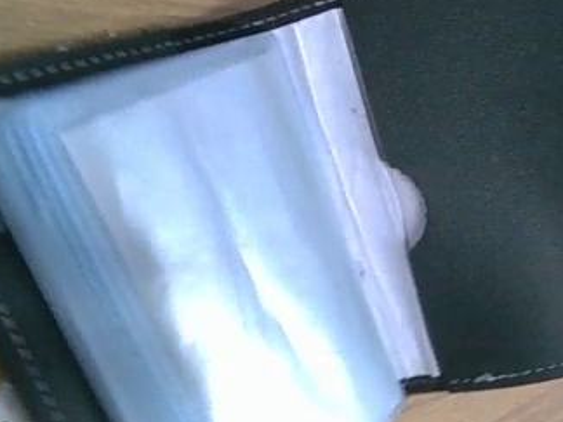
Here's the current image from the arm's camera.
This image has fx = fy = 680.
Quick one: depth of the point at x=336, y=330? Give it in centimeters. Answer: 14.8 centimeters
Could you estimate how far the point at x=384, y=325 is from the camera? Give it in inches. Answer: 6.4 inches
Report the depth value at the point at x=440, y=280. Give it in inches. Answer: 6.4 inches
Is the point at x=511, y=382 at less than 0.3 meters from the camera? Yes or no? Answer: yes
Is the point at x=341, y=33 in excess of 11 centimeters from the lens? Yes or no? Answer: yes
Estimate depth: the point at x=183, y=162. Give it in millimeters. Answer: 128 millimeters
